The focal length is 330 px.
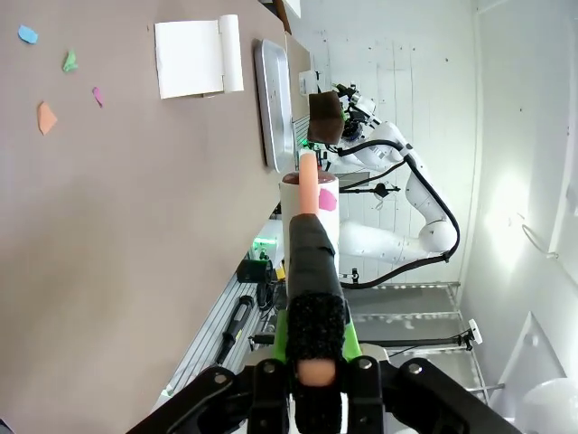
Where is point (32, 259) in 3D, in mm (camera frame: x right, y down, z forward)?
(-197, 29, 195)

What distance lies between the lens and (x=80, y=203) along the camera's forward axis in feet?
0.825

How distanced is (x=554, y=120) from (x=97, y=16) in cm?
273.3

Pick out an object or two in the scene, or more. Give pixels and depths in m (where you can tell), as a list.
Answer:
- table [117, 227]: 0.304 m
- silver metal tray [270, 89]
- white folded stand [194, 57]: 0.372 m
- lint roller [311, 227]: 0.165 m

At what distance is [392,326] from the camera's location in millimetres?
3692

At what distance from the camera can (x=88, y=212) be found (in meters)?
0.262

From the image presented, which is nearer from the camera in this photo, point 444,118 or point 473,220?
point 444,118

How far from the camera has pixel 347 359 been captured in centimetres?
11.1

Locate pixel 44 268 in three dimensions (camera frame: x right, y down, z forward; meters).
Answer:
(-0.195, 0.037, 0.208)

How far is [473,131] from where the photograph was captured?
130.18 inches

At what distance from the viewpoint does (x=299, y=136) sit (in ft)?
7.650

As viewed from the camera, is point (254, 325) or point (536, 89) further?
point (536, 89)

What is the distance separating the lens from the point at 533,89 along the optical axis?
6.666 ft

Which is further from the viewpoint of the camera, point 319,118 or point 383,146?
point 383,146

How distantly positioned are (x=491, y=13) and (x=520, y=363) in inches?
134.22

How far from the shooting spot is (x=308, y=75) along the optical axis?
2451mm

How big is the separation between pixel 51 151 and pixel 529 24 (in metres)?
3.150

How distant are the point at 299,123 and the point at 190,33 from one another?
203.9 centimetres
